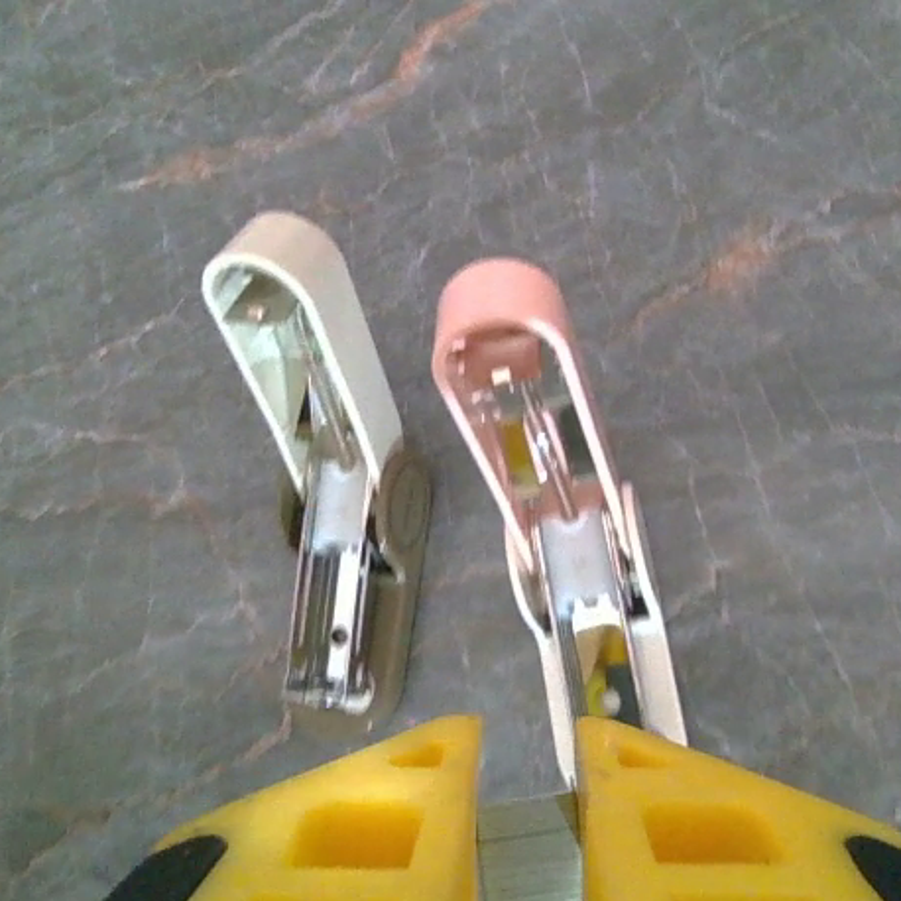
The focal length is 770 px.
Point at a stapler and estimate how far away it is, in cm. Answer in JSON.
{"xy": [278, 290], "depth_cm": 13.7}
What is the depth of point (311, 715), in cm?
17.4
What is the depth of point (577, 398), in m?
0.126
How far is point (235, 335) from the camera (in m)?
0.144
